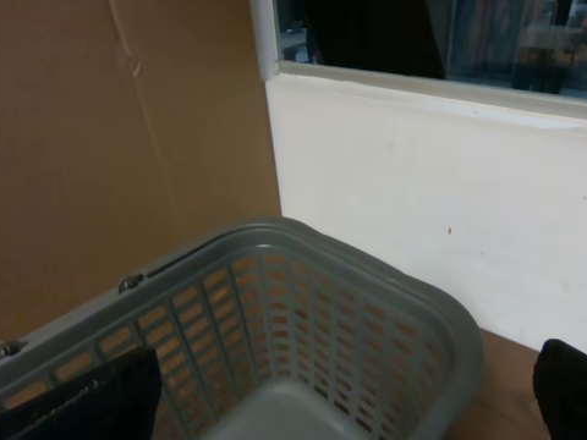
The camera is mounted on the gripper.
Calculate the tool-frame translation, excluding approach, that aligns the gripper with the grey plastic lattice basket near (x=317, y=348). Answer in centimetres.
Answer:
Left: 3.5 cm / down: 27.3 cm.
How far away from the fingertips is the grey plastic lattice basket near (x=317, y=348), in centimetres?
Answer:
~39.8 cm.
